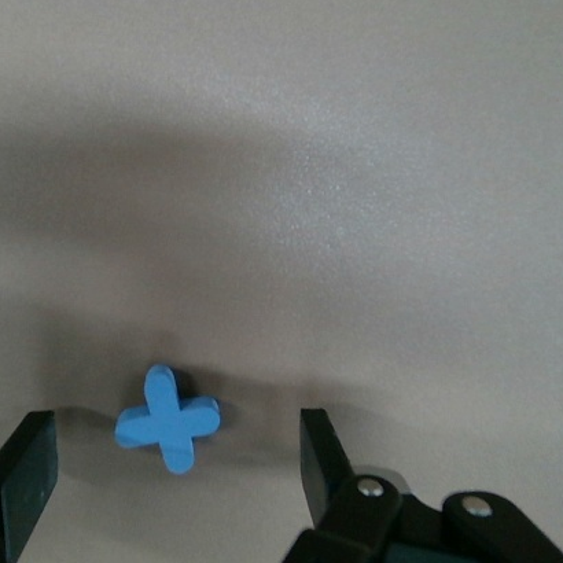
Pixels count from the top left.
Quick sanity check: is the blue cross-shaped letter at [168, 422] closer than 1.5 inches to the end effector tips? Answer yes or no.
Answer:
yes
